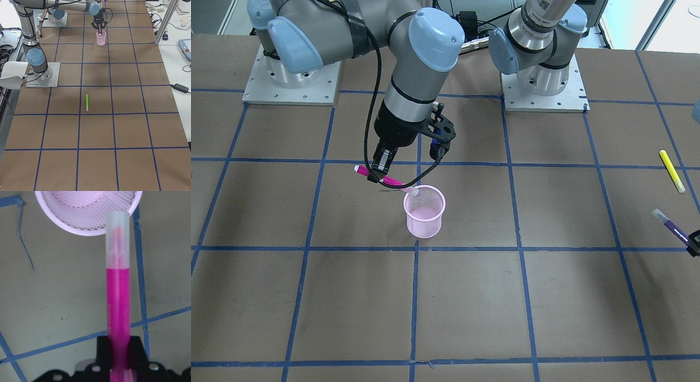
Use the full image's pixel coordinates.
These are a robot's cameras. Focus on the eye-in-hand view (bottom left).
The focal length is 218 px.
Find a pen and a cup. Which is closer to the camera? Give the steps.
Pen: at (118, 294), depth: about 14.3 cm
Cup: at (88, 191), depth: about 26.1 cm
Depths: 14.3 < 26.1
Closer: pen
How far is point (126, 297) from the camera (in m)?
0.145
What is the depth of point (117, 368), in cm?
14.3
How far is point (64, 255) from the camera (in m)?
0.303
